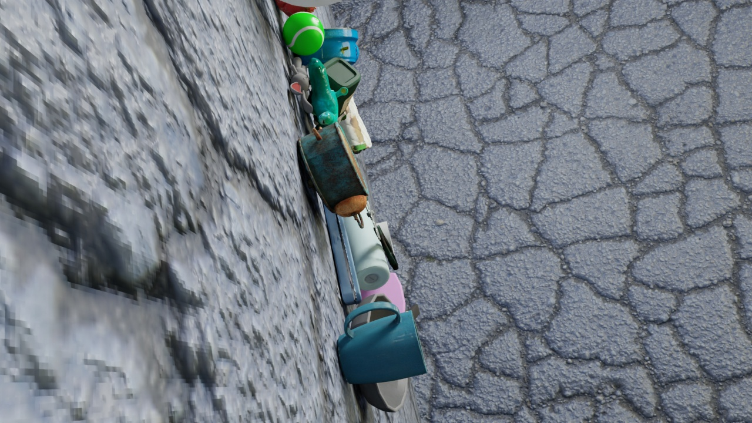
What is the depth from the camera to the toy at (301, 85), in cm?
80.8
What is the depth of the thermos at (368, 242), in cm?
98.1
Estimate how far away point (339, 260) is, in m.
0.861
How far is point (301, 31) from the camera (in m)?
0.814
